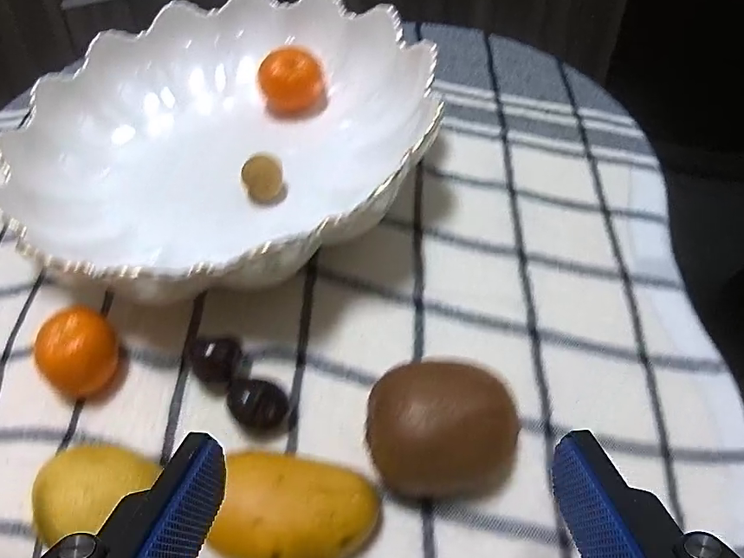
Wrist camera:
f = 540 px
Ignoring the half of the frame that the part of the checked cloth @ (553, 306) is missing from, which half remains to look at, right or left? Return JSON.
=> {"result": "right"}
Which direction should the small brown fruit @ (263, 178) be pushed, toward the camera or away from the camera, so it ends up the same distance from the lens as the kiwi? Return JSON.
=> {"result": "toward the camera"}
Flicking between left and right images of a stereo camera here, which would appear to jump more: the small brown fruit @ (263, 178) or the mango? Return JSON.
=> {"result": "the mango"}
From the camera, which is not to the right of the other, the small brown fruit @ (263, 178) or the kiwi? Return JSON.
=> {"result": "the small brown fruit"}
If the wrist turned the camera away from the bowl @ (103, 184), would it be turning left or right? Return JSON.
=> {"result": "right"}
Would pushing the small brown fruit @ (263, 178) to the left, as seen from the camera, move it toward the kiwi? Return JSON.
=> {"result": "no"}
